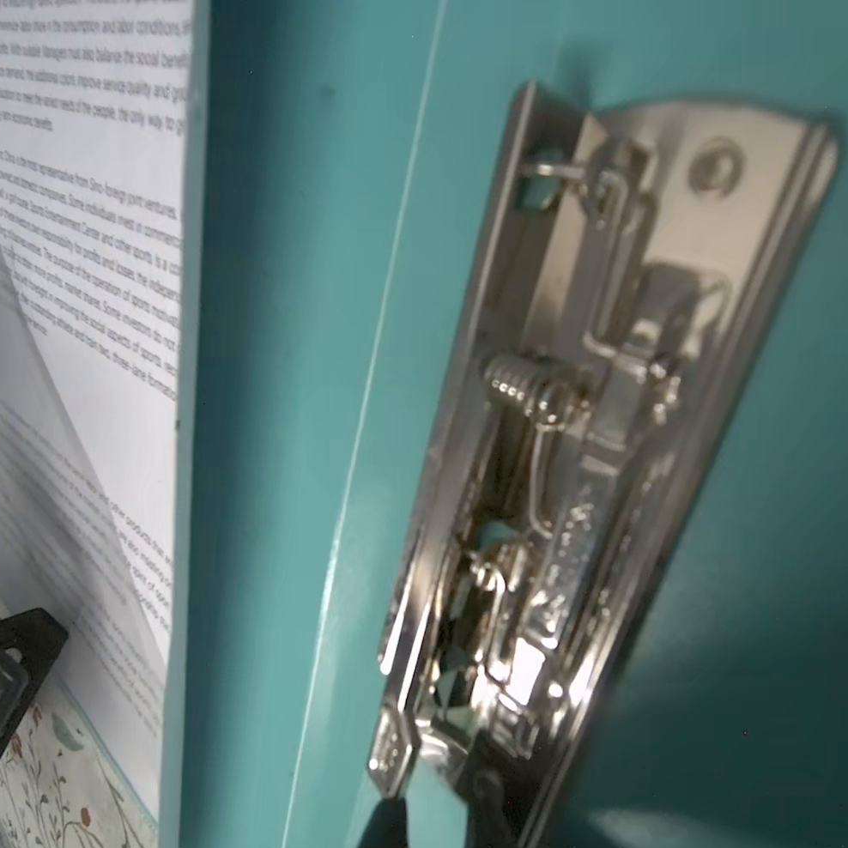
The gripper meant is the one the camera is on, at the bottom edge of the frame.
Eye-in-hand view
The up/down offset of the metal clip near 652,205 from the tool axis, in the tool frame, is 8.6 cm up.
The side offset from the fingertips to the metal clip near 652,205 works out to 2.6 cm to the right.
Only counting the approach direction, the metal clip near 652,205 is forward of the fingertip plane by 1.2 cm.
